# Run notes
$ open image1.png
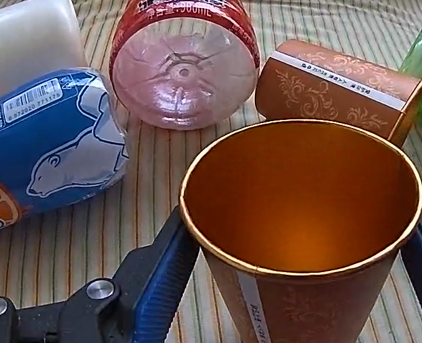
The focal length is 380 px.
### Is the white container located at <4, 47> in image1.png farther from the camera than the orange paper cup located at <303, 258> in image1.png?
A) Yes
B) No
A) Yes

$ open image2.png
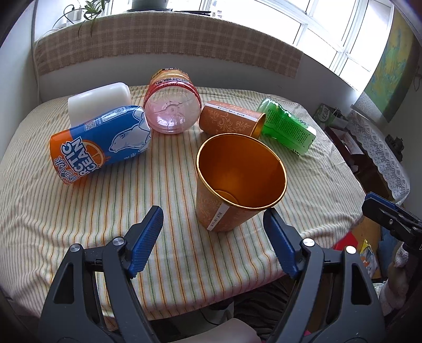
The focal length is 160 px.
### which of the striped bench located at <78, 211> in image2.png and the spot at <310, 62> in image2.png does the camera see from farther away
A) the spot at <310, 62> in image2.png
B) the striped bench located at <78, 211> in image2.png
A) the spot at <310, 62> in image2.png

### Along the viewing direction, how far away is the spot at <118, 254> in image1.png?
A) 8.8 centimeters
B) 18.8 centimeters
B) 18.8 centimeters

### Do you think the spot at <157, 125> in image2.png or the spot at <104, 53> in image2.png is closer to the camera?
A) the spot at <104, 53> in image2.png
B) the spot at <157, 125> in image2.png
B) the spot at <157, 125> in image2.png

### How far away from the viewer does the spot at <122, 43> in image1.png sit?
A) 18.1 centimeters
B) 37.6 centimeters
A) 18.1 centimeters

